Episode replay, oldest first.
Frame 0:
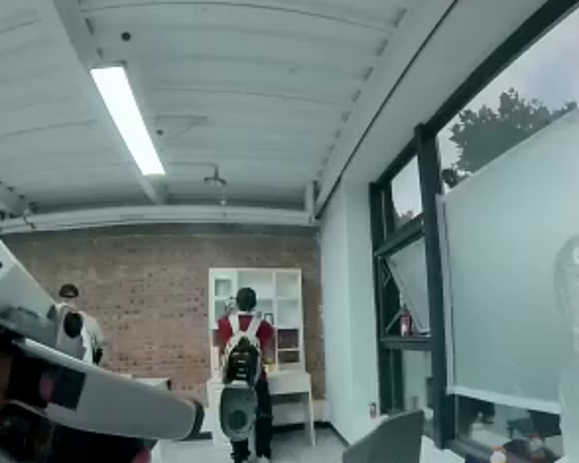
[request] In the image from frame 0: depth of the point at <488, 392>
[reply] I'd estimate 3.7 feet.
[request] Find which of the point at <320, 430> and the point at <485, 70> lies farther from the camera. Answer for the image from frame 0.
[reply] The point at <320, 430> sits farther back.
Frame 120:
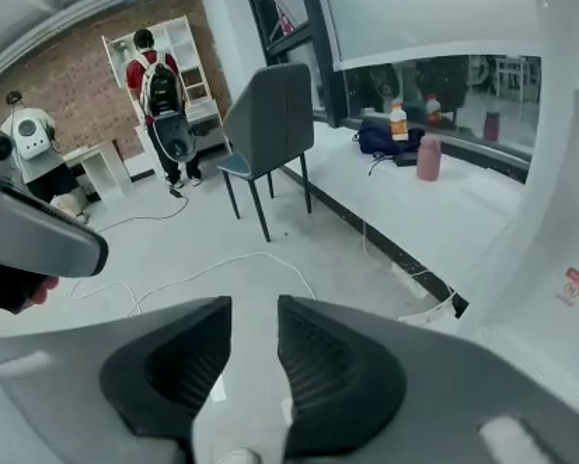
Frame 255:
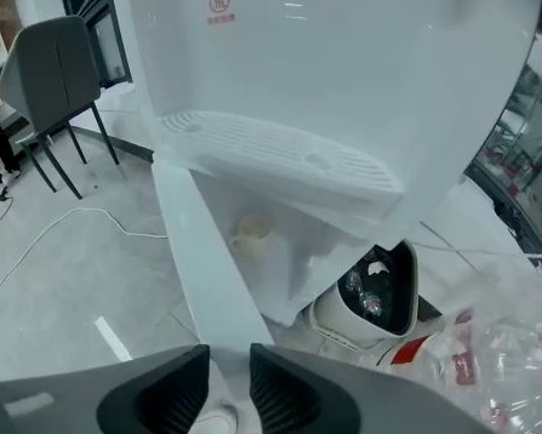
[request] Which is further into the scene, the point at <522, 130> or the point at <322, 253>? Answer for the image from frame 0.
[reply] It's the point at <322, 253>.
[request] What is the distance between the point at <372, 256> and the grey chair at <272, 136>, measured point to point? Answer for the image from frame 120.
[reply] I get 2.2 feet.
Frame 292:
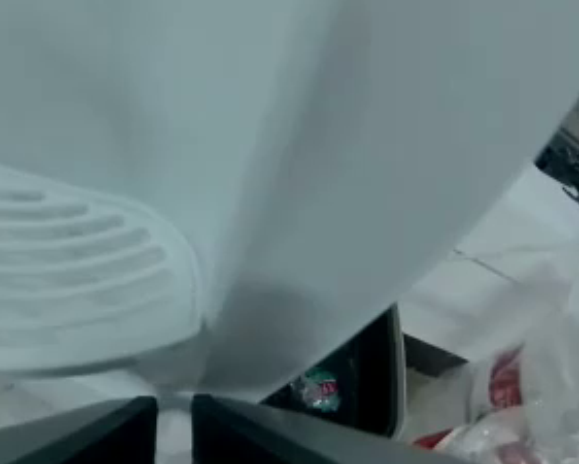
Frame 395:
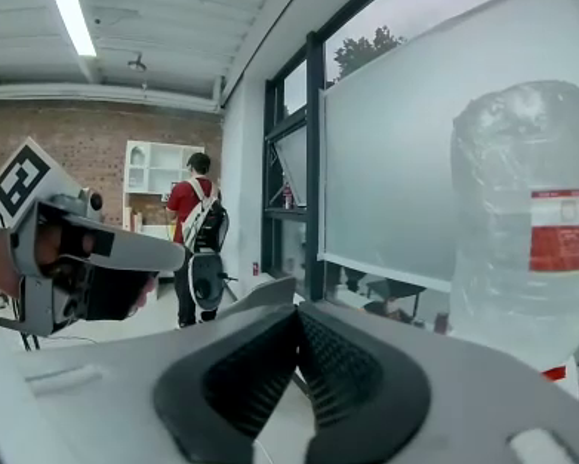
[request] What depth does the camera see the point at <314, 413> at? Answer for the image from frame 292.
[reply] Depth: 1.2 feet.
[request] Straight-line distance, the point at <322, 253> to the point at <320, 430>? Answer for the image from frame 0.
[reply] 6.9 feet
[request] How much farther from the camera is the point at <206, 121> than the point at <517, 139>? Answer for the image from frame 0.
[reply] I'd say 4.3 feet.
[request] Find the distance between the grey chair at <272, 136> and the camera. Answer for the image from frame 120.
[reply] Its depth is about 2.5 feet.
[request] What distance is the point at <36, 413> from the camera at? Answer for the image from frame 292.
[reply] It's about 1.0 feet away.
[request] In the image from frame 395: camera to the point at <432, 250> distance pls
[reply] 3.0 feet or so.
